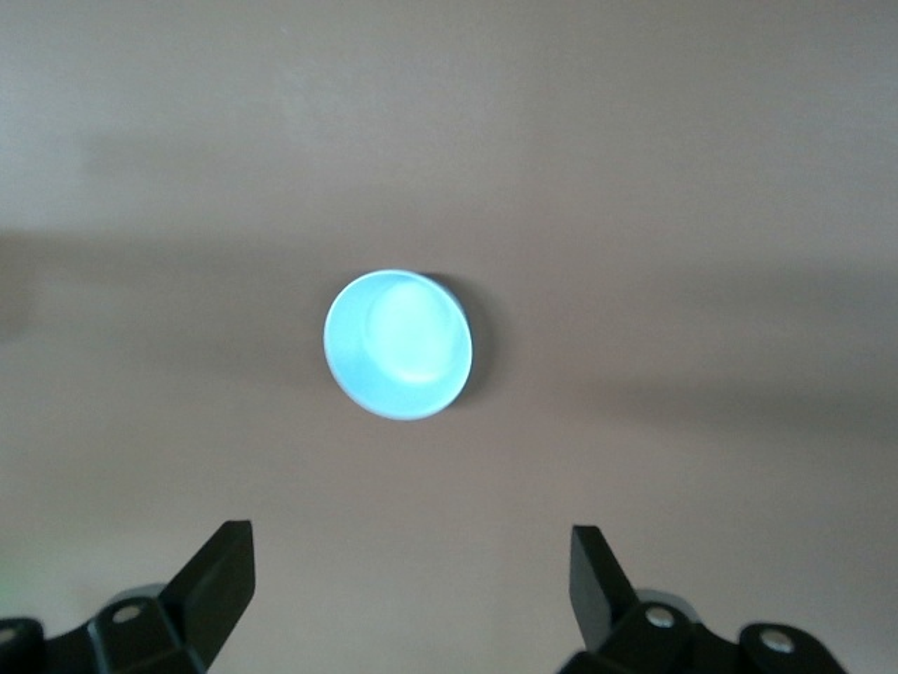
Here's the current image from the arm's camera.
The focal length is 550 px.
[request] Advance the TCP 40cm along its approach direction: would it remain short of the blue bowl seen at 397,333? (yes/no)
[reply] no
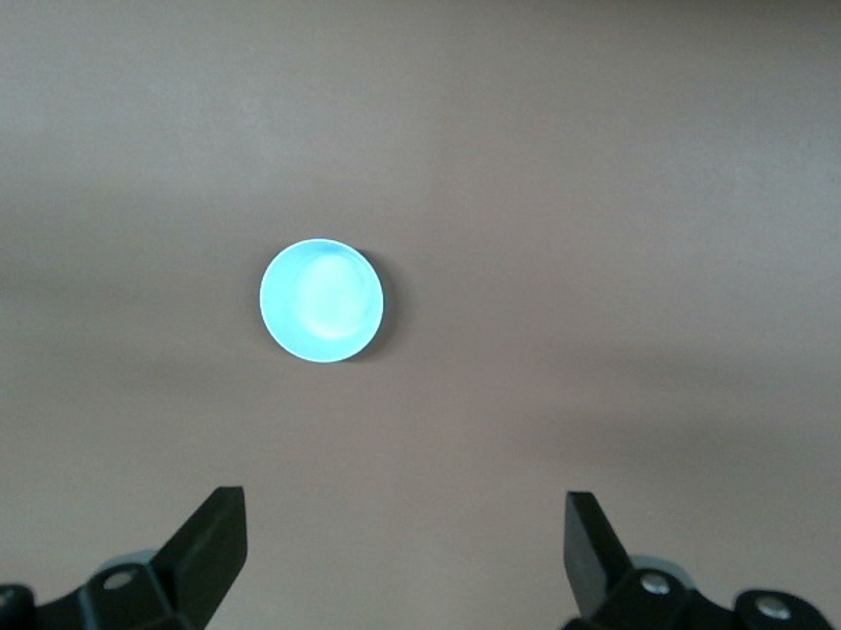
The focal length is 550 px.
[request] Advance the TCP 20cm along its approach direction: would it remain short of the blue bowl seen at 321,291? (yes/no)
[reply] yes
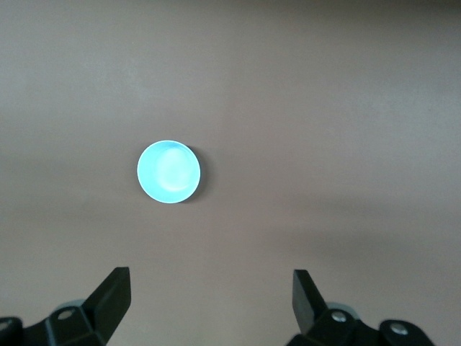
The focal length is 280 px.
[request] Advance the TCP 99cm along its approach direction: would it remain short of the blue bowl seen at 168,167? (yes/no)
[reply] no
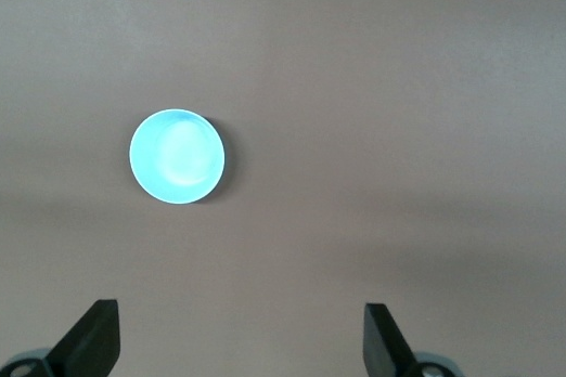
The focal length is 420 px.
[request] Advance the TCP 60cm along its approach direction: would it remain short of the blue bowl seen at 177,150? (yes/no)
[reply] no
